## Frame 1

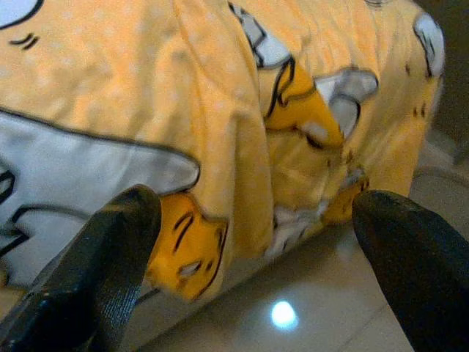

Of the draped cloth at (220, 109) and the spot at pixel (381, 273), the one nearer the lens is the spot at pixel (381, 273).
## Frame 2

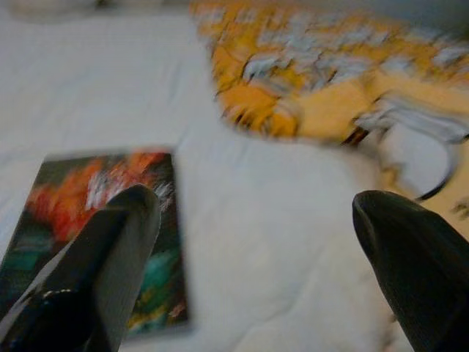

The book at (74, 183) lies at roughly 304 millimetres from the camera.
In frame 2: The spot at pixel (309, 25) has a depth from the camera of 933 millimetres.
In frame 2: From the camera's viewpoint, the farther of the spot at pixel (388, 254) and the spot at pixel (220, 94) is the spot at pixel (220, 94).
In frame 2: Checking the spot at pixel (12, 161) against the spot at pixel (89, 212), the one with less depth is the spot at pixel (89, 212).
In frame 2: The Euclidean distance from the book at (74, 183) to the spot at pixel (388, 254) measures 304 millimetres.
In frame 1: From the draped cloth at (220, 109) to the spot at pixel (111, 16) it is 136 millimetres.
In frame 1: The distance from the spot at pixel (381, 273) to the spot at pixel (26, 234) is 274 millimetres.
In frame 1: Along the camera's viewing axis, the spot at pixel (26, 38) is 263 millimetres out.
